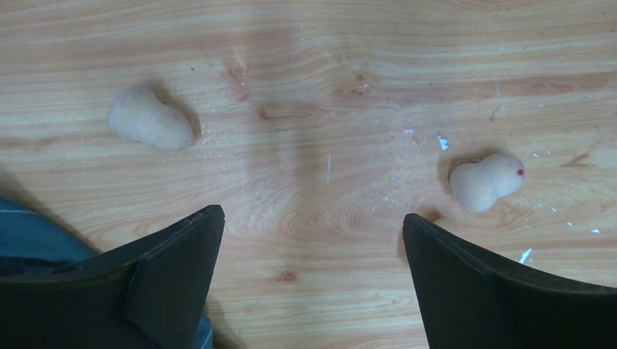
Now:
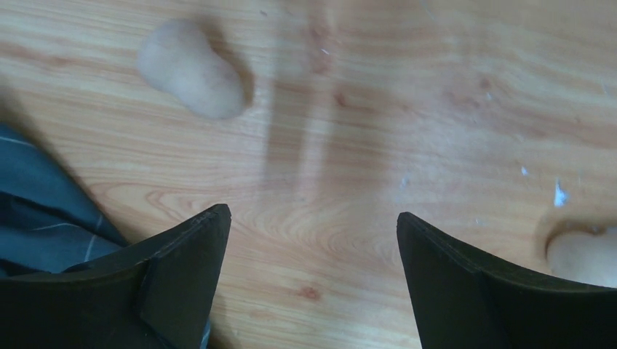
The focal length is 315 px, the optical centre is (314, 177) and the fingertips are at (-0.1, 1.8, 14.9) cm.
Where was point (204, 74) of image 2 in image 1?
[158, 119]
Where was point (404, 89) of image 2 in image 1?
[307, 96]
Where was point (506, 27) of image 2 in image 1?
[359, 36]
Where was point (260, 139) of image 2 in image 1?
[214, 160]
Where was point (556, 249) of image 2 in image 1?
[453, 180]
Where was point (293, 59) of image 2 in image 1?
[222, 95]
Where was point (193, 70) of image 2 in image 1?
[149, 118]
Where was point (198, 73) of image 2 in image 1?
[154, 119]
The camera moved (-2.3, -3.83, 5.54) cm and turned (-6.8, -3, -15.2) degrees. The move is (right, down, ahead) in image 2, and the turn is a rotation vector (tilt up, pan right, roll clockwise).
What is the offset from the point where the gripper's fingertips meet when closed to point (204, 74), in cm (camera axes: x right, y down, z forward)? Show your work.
In image 1: (158, 119)
Lens distortion: small
With the camera's turn undone = (158, 119) rotated by (6.8, 3, 15.2) degrees = (198, 44)
Parallax in y = 44 - 74 = -30 px
Pixels from centre = 44 - 177 = -133 px
Depth = (focal length · move down - pixels from centre · move ahead) / parallax = (315 · (-3.83) - (-133) · 5.54) / (-30) = (-1206.45 - (-736.82)) / (-30) = -469.63 / (-30) = 15.7 cm
Right of the camera = (x - centre x) · depth / focal length = (204 - 314) · 15.7 / 315 = -5.5 cm
Down from the camera = (y - centre y) · depth / focal length = (74 - 177) · 15.7 / 315 = -5.1 cm
Offset = (right, down, depth) - fingertips = (-5.5, -5.1, 15.7) - (-0.1, 1.8, 14.9) = (-5.4, -6.9, 0.8) cm
Between the fingers? no
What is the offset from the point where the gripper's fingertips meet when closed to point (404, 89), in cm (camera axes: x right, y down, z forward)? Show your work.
In image 1: (307, 96)
Lens distortion: small
With the camera's turn undone = (307, 96) rotated by (6.8, 3, 15.2) degrees = (351, 58)
Parallax in x = 351 - 404 = -53 px
Pixels from centre = 351 - 314 = 37 px
Depth = (focal length · move right - pixels from centre · move ahead) / parallax = (315 · (-2.3) - 37 · 5.54) / (-53) = (-724.5 - 204.98) / (-53) = -929.48 / (-53) = 17.5 cm
Right of the camera = (x - centre x) · depth / focal length = (404 - 314) · 17.5 / 315 = 5.0 cm
Down from the camera = (y - centre y) · depth / focal length = (89 - 177) · 17.5 / 315 = -4.9 cm
Offset = (right, down, depth) - fingertips = (5.0, -4.9, 17.5) - (-0.1, 1.8, 14.9) = (5.1, -6.7, 2.6) cm
Between the fingers? no
